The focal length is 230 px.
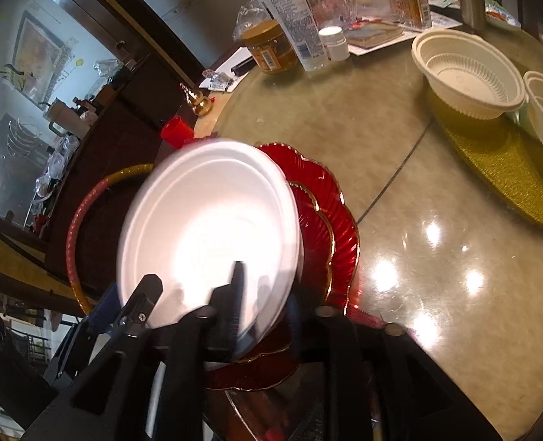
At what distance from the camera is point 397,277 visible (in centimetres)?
17.5

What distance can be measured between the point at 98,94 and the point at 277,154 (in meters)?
1.175

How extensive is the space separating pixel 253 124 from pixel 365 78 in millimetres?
191

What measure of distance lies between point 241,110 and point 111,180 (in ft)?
2.519

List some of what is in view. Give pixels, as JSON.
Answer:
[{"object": "glass turntable", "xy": [394, 127]}, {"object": "gold mat", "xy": [496, 173]}]

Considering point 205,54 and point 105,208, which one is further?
point 205,54

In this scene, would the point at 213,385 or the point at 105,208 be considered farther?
the point at 105,208

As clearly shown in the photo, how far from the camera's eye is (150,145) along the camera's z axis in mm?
1045

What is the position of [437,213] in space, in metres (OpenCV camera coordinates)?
(0.158, -0.005, 0.177)

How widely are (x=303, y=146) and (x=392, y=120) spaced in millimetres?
121

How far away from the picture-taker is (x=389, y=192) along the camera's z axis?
206 mm

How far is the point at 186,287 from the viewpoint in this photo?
164 mm

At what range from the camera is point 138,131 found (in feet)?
3.219

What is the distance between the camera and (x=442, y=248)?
0.538ft

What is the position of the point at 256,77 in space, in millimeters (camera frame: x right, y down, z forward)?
(-28, -282, 390)

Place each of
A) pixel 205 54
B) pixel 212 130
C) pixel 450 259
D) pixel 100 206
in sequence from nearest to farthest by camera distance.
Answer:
pixel 450 259
pixel 212 130
pixel 100 206
pixel 205 54

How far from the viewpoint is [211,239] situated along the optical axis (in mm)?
170

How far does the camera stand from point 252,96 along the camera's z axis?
0.365 metres
